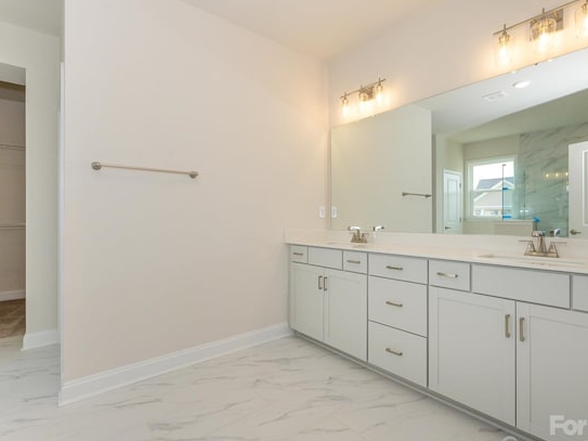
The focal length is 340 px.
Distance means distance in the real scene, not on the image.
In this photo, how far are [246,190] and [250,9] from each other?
1.33m

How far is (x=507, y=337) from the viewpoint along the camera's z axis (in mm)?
1510

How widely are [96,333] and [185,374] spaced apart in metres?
0.61

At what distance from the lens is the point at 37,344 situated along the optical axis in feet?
9.52

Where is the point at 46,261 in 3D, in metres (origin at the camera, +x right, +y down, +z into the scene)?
(-2.11, 0.35, 3.03)

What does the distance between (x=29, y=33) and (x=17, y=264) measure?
3103mm

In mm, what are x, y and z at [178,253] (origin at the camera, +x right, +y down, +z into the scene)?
(-803, 227, 2416)

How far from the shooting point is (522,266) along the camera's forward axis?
1454 millimetres

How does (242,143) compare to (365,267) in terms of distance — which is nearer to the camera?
(365,267)

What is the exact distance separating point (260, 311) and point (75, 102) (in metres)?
1.93

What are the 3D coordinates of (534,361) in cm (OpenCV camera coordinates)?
(106, 62, 142)

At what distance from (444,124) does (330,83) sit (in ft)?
4.38

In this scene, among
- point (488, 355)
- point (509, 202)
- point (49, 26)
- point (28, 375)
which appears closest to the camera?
point (488, 355)

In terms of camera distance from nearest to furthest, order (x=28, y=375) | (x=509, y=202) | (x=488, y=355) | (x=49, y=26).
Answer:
1. (x=488, y=355)
2. (x=509, y=202)
3. (x=28, y=375)
4. (x=49, y=26)

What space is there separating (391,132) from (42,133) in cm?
294

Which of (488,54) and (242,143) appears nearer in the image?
(488,54)

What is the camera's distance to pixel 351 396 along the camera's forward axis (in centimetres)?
197

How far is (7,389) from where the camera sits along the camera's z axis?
217cm

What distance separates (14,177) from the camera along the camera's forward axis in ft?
15.1

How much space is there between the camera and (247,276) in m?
2.78

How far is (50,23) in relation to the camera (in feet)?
9.15

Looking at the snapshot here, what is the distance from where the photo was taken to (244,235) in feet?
9.05

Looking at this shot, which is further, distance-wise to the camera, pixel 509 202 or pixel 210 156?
pixel 210 156
